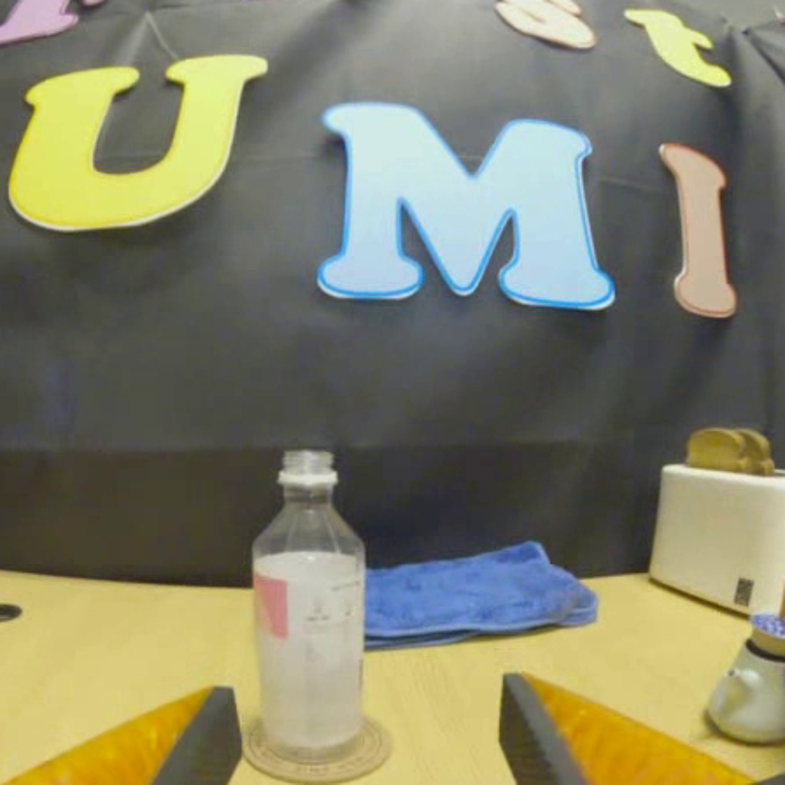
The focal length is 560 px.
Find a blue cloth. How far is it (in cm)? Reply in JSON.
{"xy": [489, 593], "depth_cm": 58.3}
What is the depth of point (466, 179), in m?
0.650
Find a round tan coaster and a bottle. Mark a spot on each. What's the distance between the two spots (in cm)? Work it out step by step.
Round tan coaster: pixel (358, 759), depth: about 31.1 cm
Bottle: pixel (304, 549), depth: about 29.4 cm
Offset in the image plane: about 17.0 cm
Depth offset = 31.1 - 29.4 = 1.7 cm
Total distance = sqrt(offset in the image plane^2 + depth offset^2) = sqrt(17.0^2 + 1.7^2) = 17.1 cm
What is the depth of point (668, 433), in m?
0.716
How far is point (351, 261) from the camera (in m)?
0.641
